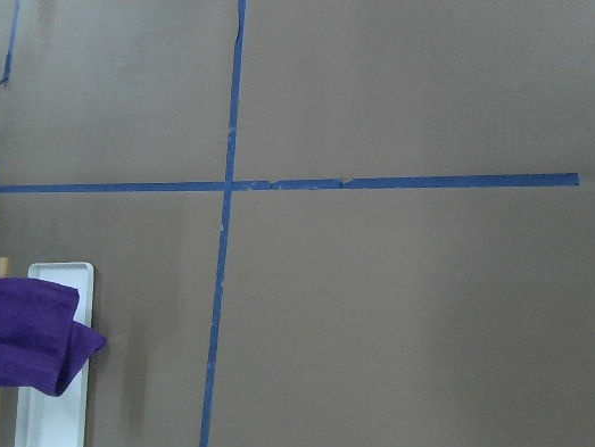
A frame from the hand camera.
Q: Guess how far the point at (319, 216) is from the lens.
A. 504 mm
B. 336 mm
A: A
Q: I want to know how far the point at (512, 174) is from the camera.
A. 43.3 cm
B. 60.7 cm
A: A
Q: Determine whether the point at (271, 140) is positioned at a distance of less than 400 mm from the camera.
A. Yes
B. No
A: B
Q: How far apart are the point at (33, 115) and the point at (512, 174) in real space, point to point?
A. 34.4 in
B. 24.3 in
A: B
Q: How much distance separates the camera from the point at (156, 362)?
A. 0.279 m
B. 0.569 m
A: B
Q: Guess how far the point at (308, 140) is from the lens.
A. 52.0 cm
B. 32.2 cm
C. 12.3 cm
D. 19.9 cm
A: A
